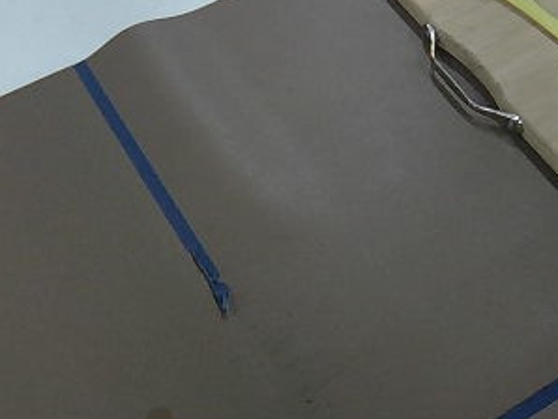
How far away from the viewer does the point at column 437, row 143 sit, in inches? Estimated at 23.3 in.
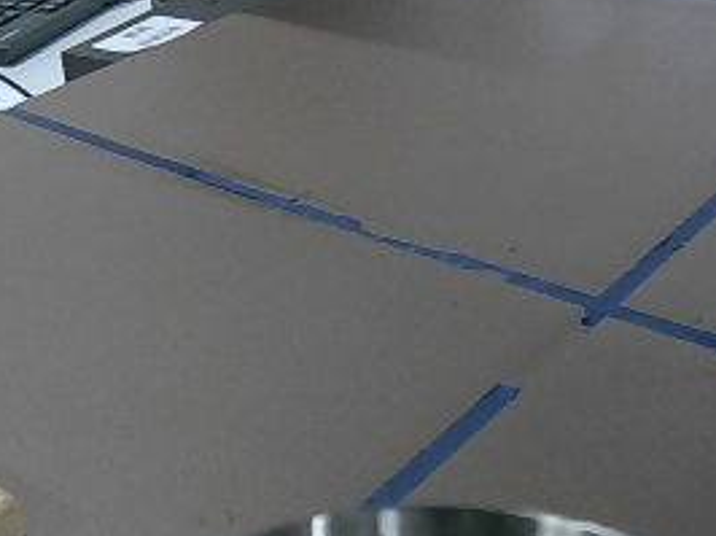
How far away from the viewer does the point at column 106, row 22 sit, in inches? Estimated at 47.6 in.
